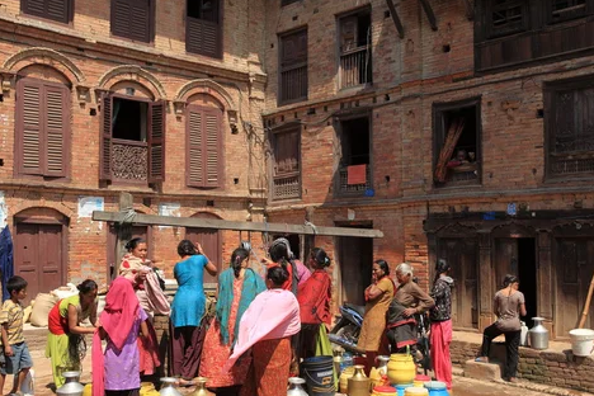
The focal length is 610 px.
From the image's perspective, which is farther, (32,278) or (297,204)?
(297,204)

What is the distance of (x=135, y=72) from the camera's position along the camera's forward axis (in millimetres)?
16154

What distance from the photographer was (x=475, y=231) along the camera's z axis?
45.3 feet

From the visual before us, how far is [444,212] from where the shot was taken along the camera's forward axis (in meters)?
14.3

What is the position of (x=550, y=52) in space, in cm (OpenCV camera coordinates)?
(536, -308, 1308)

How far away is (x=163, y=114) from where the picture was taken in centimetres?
1640

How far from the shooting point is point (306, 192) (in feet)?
57.3

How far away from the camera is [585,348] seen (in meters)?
10.5

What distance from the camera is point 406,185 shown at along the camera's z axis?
15176 mm

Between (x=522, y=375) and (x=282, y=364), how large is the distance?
6392 millimetres

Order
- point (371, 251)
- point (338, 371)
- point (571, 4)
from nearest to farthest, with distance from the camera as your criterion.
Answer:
point (338, 371) → point (571, 4) → point (371, 251)

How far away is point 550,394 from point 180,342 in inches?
246

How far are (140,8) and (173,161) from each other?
13.8 feet

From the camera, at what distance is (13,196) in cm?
1400

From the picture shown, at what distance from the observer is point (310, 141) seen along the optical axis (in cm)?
1750

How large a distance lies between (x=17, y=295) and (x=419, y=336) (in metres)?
6.55

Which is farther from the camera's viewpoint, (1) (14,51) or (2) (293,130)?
(2) (293,130)

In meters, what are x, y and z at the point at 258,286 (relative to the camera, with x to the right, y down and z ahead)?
(-0.50, 1.14, 7.86)

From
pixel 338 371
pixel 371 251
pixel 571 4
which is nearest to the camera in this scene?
pixel 338 371

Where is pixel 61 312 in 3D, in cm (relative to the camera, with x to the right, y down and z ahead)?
(-317, 154, 815)

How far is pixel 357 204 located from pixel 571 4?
673 centimetres

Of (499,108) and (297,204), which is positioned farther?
(297,204)

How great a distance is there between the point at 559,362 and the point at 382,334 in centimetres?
378
